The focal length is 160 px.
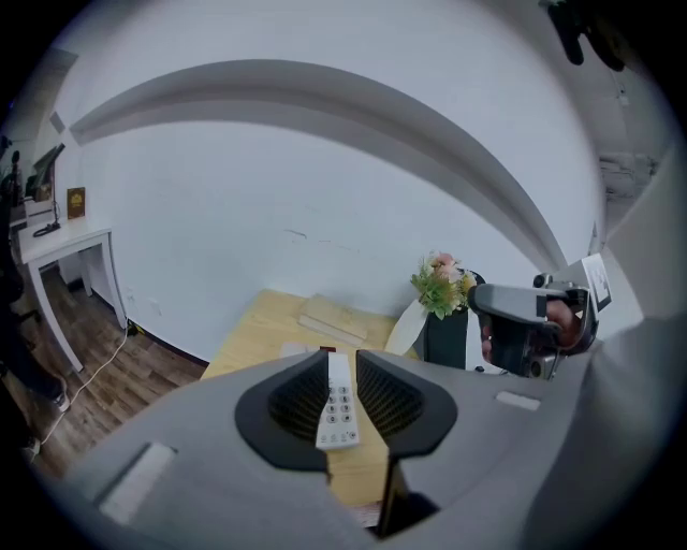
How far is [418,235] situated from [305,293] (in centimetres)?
53.2

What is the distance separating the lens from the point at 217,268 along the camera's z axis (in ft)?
2.012

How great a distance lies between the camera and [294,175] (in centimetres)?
51.6

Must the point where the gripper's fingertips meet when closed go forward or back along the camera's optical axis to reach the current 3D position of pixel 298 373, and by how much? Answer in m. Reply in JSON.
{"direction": "back", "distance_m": 0.032}

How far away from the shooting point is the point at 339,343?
507mm

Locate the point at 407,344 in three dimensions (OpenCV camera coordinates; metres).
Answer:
(0.192, 0.213, 0.442)

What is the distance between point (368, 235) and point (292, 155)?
0.412m

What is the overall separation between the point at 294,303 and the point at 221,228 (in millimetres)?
434

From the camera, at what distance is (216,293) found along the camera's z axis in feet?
2.143

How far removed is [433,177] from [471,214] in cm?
26.4

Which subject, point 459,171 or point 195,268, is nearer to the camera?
point 459,171

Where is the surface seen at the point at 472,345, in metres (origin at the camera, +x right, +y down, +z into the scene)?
(0.898, 0.501, 0.890)

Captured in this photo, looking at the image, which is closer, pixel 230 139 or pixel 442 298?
pixel 442 298

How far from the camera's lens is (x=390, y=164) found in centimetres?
52.2

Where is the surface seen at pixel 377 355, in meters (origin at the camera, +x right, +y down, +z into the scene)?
(0.021, 0.051, 0.092)

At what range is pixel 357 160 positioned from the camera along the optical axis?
0.512 m

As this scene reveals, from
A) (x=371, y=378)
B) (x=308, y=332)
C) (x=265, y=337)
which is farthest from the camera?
(x=308, y=332)

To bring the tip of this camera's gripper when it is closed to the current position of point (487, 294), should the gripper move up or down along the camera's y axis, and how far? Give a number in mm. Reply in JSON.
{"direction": "up", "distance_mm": 32}

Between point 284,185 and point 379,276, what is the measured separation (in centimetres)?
51.4

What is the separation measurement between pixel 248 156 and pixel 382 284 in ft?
2.432

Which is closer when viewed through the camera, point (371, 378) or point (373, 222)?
point (371, 378)

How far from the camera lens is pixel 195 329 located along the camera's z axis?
0.714 metres

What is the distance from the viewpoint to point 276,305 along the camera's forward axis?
0.575 meters

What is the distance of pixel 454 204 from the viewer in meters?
0.588

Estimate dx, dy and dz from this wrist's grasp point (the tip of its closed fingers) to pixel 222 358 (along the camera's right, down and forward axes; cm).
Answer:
(-30.0, 15.3, 20.3)

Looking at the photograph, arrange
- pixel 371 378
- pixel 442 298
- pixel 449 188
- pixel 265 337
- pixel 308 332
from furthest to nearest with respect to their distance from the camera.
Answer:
pixel 449 188 > pixel 308 332 > pixel 265 337 > pixel 442 298 > pixel 371 378

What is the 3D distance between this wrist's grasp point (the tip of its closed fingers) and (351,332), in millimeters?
408
